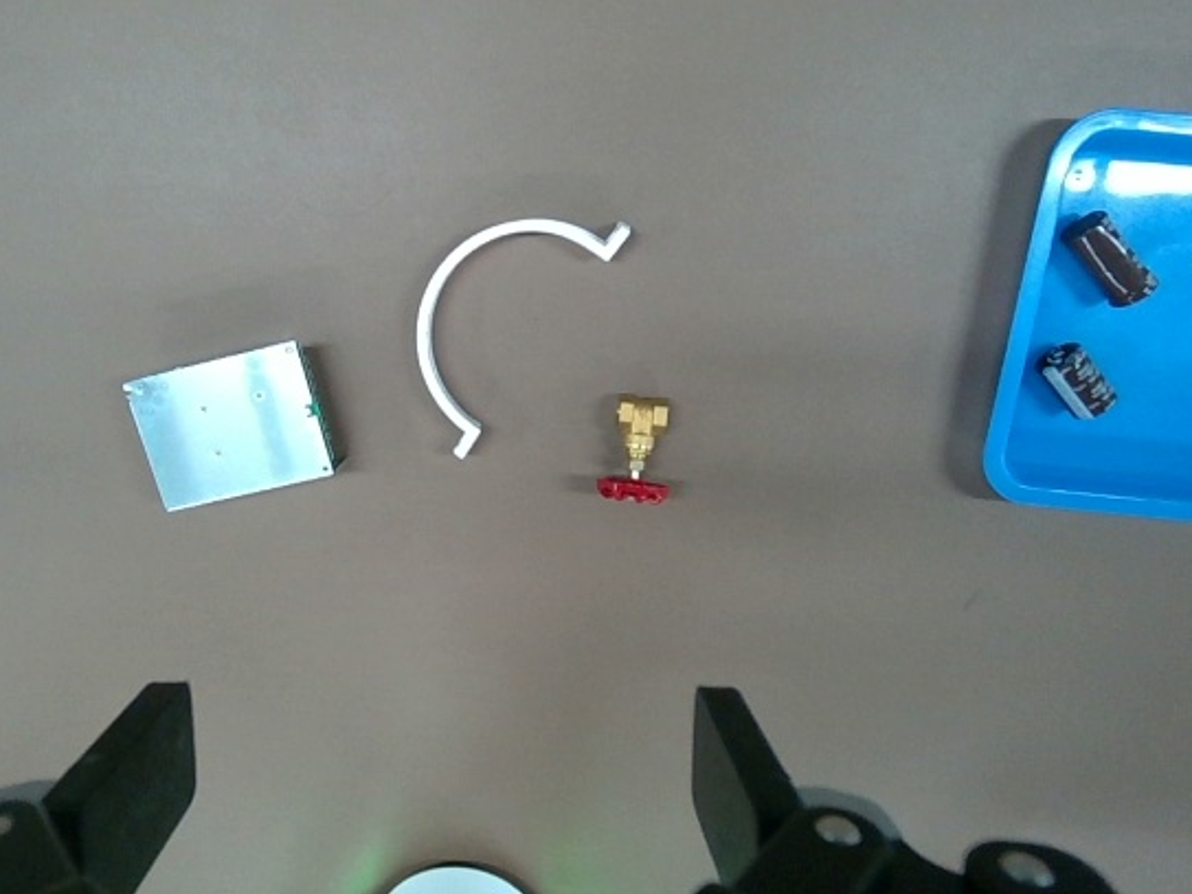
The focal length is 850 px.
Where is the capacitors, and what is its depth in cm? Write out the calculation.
Pixel: (1111, 255)
Edge pixels: (1083, 220), (1139, 299)
Apparent span = √((1139 − 1083)² + (299 − 220)²) = 97 px
Actual span ≈ 6.4 cm
Depth = focal length × actual span / apparent span = 850 × 6.4 / 97 = 56.1 cm
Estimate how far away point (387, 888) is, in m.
0.724
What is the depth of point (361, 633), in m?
0.672
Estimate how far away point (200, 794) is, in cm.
71.2
